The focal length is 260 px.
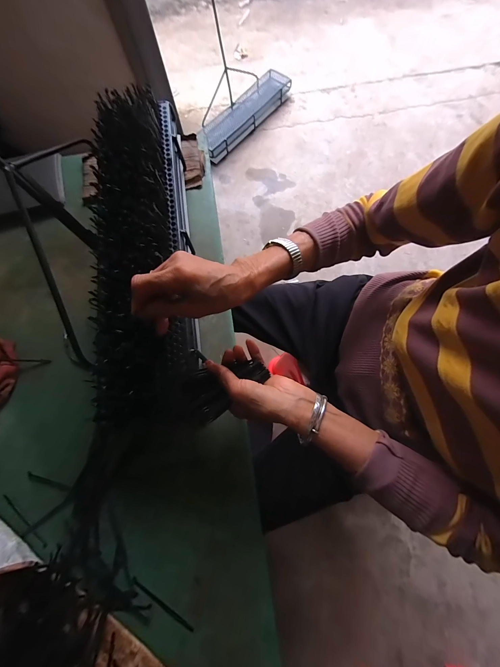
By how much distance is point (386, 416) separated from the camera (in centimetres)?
36.2

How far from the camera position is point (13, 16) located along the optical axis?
0.82 m

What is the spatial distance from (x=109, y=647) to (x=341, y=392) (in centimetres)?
48.7

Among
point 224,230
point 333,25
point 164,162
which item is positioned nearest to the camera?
point 164,162

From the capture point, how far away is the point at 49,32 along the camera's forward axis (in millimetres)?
872

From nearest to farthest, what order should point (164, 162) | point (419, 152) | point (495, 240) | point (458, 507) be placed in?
point (495, 240), point (458, 507), point (164, 162), point (419, 152)

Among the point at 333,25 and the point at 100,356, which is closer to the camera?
the point at 100,356

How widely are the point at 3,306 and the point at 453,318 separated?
741 millimetres

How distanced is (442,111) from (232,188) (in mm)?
1250

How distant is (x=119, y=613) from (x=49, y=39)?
1.57m

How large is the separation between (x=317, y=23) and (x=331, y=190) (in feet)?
5.28

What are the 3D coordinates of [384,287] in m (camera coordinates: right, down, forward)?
(0.224, -0.076, 0.432)

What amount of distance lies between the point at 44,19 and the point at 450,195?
1381 mm

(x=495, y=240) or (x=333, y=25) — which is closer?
(x=495, y=240)

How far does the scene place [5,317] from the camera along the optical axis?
0.52 meters

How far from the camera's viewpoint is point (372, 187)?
1317 millimetres

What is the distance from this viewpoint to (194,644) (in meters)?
0.36

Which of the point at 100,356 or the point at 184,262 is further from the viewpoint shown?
the point at 100,356

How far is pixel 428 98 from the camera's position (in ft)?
4.85

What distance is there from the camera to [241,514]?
432 mm

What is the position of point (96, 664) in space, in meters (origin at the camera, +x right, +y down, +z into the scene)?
(-0.209, 0.448, 0.352)

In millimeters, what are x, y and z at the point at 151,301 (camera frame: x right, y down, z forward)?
(-106, -34, 280)

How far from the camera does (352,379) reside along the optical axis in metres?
0.41
